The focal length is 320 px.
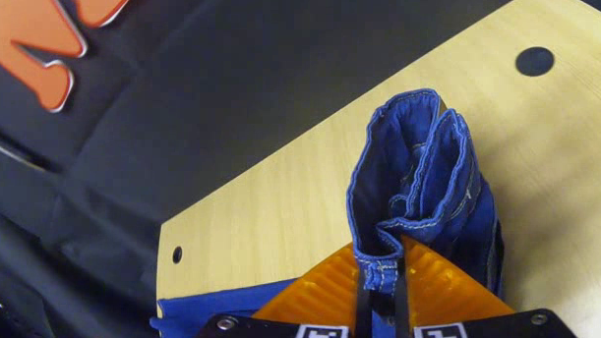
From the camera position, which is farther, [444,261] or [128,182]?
[128,182]

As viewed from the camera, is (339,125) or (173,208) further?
(173,208)

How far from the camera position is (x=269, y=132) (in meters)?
0.536

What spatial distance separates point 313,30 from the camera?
35.3 cm

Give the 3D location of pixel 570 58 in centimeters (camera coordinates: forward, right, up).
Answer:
(24.7, 31.6, 13.6)

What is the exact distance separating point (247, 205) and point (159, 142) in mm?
203

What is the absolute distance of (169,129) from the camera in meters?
0.486

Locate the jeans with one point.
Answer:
(417, 179)

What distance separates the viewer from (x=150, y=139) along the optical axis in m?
0.501

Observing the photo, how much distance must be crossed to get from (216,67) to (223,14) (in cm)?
8.8

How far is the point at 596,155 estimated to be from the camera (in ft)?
0.657

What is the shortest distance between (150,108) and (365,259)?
427 mm

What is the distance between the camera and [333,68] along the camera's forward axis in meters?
0.420

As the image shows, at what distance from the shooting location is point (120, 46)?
0.325m

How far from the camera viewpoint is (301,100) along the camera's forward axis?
47.5 centimetres

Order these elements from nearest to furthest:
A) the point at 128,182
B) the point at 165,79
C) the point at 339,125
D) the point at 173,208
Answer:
1. the point at 165,79
2. the point at 339,125
3. the point at 128,182
4. the point at 173,208

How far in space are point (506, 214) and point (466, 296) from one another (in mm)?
217

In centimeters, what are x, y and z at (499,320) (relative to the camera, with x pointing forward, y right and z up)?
(6.6, 5.0, -5.3)
